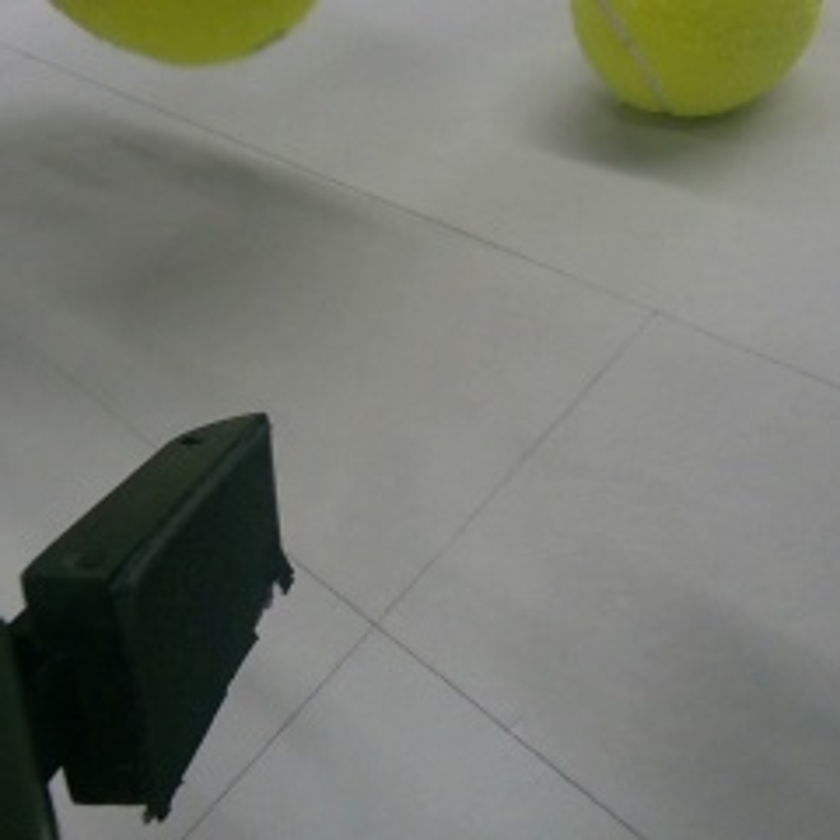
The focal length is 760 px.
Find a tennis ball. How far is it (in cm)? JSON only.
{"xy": [691, 57], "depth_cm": 18.8}
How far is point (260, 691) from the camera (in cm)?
13.2
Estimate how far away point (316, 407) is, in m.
0.17
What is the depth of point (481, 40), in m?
0.27
